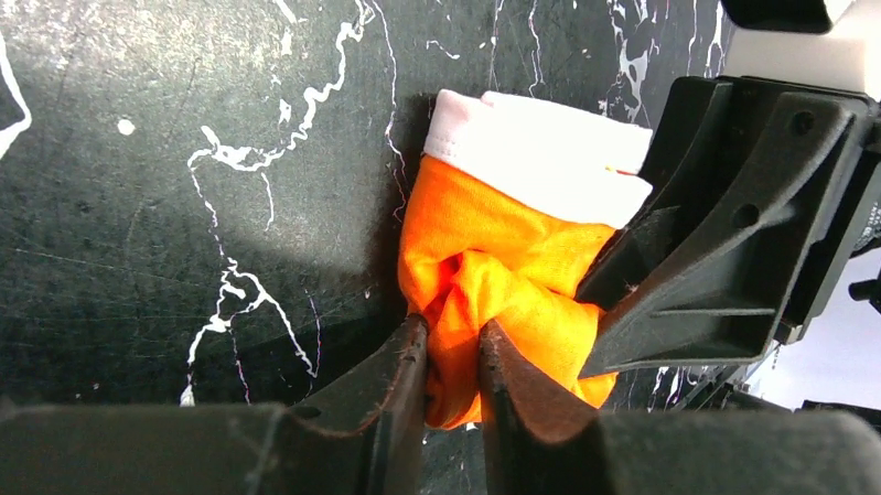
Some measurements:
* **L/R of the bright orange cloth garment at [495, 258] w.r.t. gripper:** right
